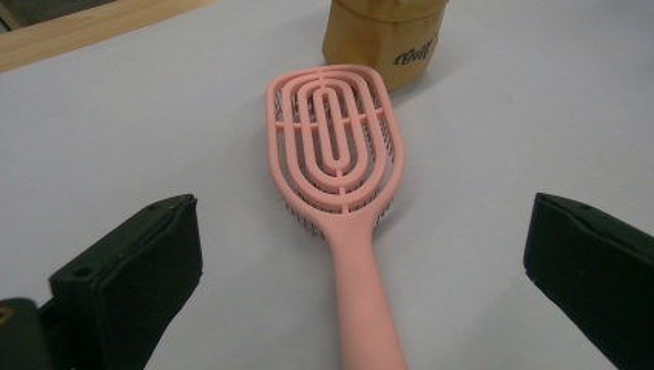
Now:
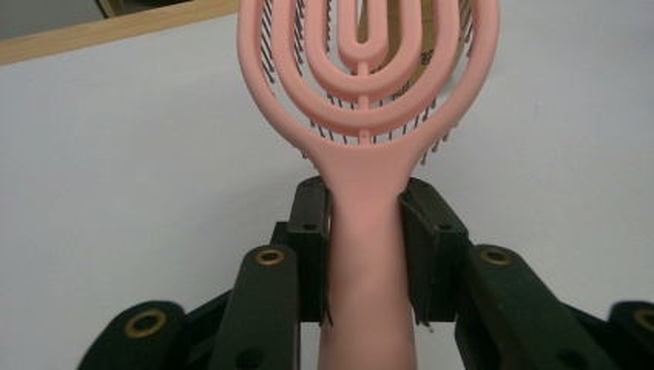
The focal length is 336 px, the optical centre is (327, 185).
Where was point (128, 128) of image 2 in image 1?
[87, 171]
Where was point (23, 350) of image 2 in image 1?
out of view
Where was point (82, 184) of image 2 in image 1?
[47, 249]
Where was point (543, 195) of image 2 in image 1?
[535, 184]
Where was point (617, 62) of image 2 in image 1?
[570, 39]
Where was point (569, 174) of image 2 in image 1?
[553, 160]
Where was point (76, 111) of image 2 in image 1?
[12, 158]
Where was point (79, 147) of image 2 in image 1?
[29, 203]
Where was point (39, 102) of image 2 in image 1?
out of view
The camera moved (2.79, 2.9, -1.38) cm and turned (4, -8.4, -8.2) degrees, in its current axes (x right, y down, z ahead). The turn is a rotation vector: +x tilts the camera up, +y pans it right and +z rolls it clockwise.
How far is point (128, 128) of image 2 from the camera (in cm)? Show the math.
Match in image 1: (87, 171)
Lens distortion: small
Without the rotation = (87, 171) rotated by (-4, 8.4, 8.2) degrees = (158, 167)
Disparity in y = 167 - 128 = 39 px
Pixels from centre = 167 - 185 = -18 px
Depth = (focal length * move down - pixels from centre * move ahead) / disparity = (336 * 2.9 - (-18) * (-1.38)) / 39 = (974.4 - 24.84) / 39 = 949.56 / 39 = 24.3 cm
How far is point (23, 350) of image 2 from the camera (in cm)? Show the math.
Match in image 1: out of view, so can't triangulate
Depth ≈ 15.5 cm
